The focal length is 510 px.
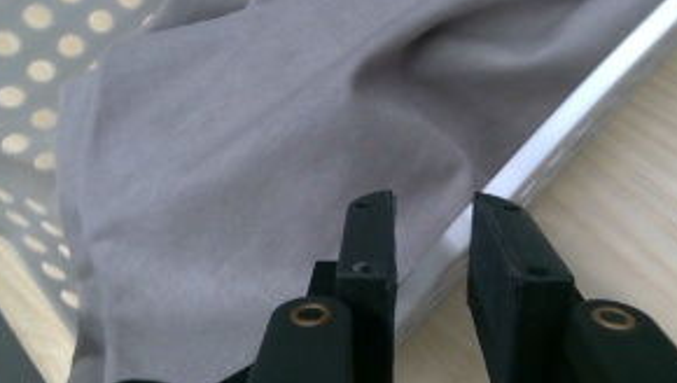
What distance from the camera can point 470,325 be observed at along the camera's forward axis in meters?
0.170

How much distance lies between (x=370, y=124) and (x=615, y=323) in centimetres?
12.2

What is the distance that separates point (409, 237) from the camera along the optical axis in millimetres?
179

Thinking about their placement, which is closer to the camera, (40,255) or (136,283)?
(136,283)

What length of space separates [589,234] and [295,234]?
10.3 centimetres

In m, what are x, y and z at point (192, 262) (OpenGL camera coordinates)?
(-0.050, -0.025, -0.180)

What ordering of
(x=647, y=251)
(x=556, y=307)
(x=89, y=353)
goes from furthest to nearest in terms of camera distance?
(x=89, y=353)
(x=647, y=251)
(x=556, y=307)

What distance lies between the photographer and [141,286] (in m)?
0.180

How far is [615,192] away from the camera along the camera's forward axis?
174 millimetres

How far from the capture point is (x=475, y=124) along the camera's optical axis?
18.8cm

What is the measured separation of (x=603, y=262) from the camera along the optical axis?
16.7 cm

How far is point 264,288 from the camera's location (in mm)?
175

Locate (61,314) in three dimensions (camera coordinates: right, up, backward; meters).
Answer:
(-0.108, -0.048, -0.207)

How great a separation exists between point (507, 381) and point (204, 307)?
12.4 centimetres

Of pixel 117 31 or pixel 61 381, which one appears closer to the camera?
pixel 61 381

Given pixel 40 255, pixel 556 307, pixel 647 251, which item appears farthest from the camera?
pixel 40 255

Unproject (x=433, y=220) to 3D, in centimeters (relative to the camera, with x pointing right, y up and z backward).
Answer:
(3.4, -1.0, -17.9)

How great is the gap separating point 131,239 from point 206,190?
3.2 cm

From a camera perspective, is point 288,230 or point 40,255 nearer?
point 288,230

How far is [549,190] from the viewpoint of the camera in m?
0.180

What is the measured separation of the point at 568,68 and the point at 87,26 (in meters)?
0.186

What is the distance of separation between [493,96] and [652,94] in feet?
0.202

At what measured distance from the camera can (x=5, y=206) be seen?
0.705 ft
